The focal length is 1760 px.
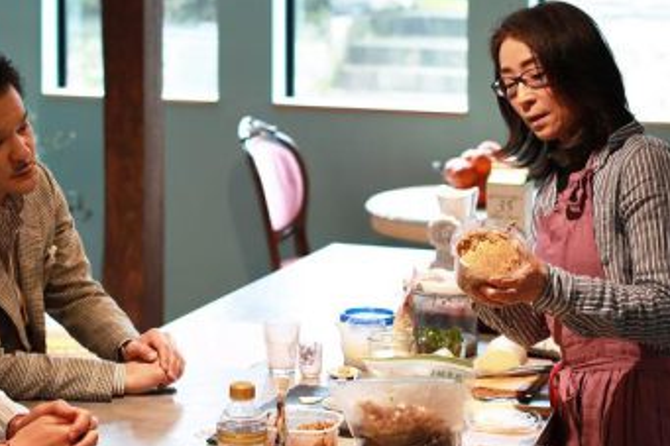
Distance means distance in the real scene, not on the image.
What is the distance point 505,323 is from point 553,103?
47cm

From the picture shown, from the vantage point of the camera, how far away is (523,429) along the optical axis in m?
2.98

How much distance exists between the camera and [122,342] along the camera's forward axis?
3.42m

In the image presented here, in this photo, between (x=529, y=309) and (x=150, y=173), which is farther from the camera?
(x=150, y=173)

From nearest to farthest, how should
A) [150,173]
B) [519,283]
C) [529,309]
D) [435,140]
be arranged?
[519,283]
[529,309]
[150,173]
[435,140]

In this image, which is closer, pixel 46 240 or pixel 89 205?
pixel 46 240

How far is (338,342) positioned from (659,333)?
0.95 m

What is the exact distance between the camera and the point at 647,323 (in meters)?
2.90

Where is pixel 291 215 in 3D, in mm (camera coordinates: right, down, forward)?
(-164, -30, 6658)

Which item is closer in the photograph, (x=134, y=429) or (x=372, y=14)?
(x=134, y=429)

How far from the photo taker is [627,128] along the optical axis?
3.07 m

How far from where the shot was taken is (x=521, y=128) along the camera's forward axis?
3222 millimetres

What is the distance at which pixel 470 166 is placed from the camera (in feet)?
17.8

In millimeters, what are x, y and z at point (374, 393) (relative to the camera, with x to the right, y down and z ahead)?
(60, 264, 2723)

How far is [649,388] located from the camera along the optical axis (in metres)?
3.10

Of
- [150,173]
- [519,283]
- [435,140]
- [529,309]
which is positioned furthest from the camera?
[435,140]

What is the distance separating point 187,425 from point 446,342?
0.59 m

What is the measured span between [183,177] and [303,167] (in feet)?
3.16

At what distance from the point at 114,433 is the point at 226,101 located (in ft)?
15.1

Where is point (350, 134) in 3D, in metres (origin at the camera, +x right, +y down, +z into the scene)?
(0.06, -0.36, 7.26)

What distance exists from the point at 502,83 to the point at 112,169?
260 centimetres

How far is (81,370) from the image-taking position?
3165 millimetres

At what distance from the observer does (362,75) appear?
7.49 m
